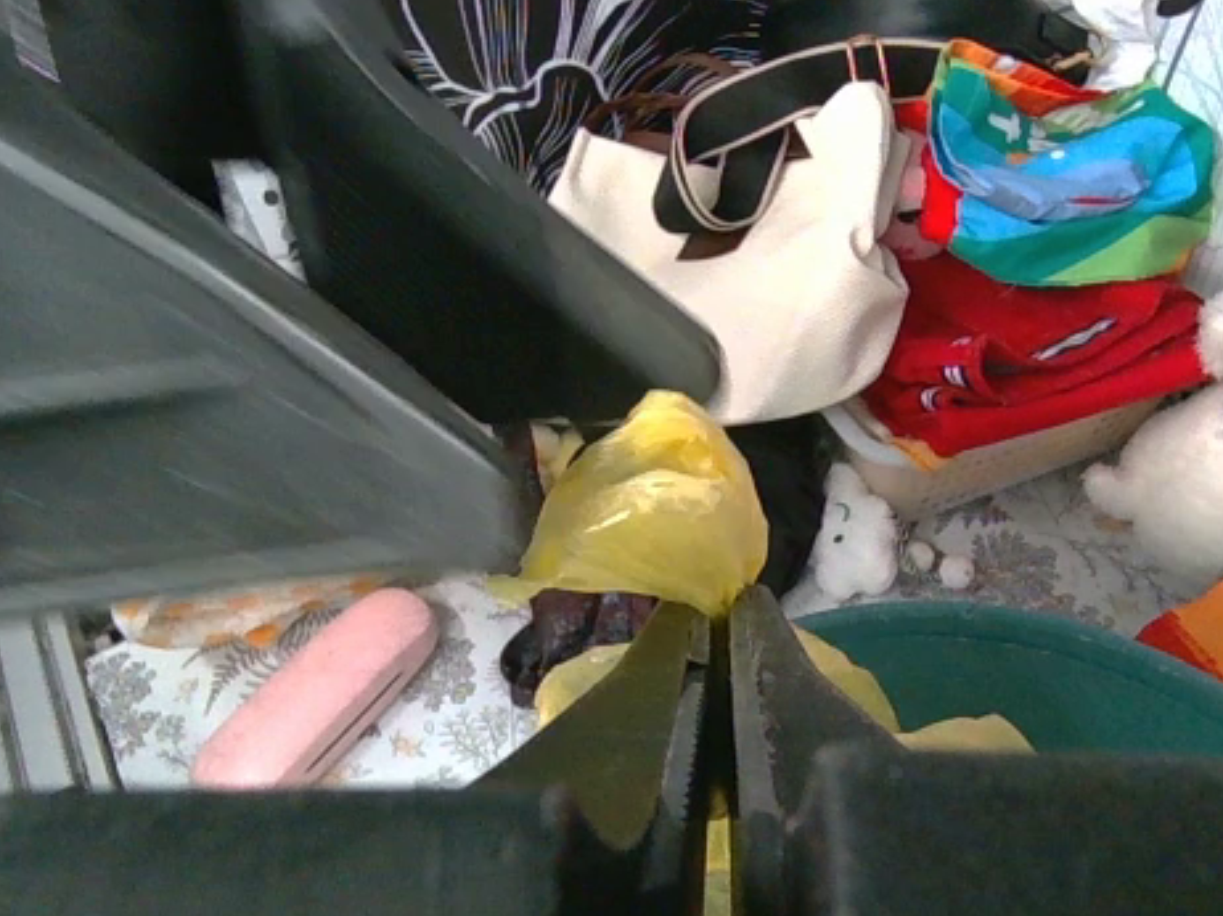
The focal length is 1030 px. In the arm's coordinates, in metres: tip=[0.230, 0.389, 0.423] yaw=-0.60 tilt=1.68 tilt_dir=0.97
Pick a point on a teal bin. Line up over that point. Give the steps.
Teal bin: at (1076, 687)
Where the gripper would land: (713, 602)
Offset right in the picture: about 0.096 m
Offset up in the picture: about 0.080 m (as if seen from straight overhead; perspective puts the point's pixel below the landing spot)
Picture right, in the arm's axes = (cos(yaw), sin(yaw)) = (cos(-0.60), sin(-0.60)) = (0.825, -0.565)
Picture up, in the arm's axes = (-sin(yaw), cos(yaw)) = (0.565, 0.825)
Move = offset right * picture right + offset up * picture up = 0.096 * (0.825, -0.565) + 0.080 * (0.565, 0.825) = (0.124, 0.012) m
New position = tip + move = (0.230, 0.389) + (0.124, 0.012) = (0.354, 0.401) m
Distance to move = sqrt(0.124^2 + 0.012^2) = 0.125 m
Lined up before the move (within 0.02 m)? 0.125 >= 0.02, so no
